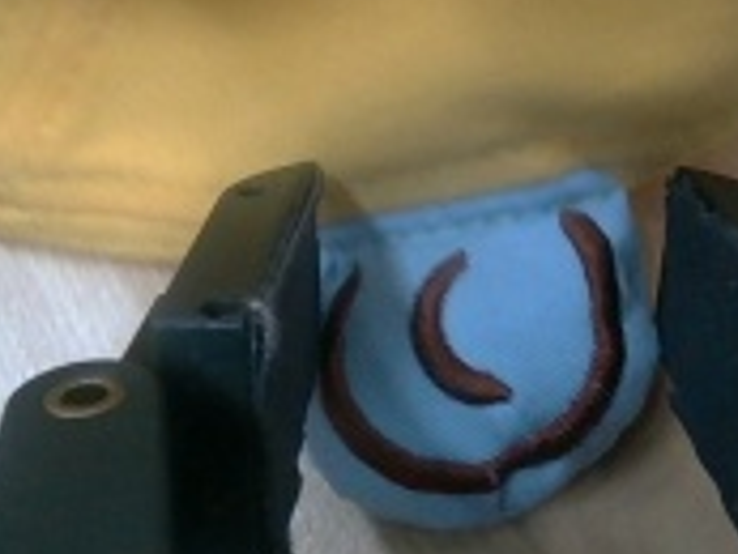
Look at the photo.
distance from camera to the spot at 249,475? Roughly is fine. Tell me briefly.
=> About 8 cm from the camera.
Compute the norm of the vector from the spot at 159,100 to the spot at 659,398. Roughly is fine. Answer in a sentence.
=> It's about 7 cm.
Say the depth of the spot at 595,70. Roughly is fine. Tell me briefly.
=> Around 11 cm.
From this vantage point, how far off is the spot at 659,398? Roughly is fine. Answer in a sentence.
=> It's 10 cm away.
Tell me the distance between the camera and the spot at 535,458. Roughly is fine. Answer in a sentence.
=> I'd say 10 cm.
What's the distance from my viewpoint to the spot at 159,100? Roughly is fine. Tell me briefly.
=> Close to 11 cm.
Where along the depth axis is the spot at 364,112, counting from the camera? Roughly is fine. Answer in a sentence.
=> That's 11 cm.
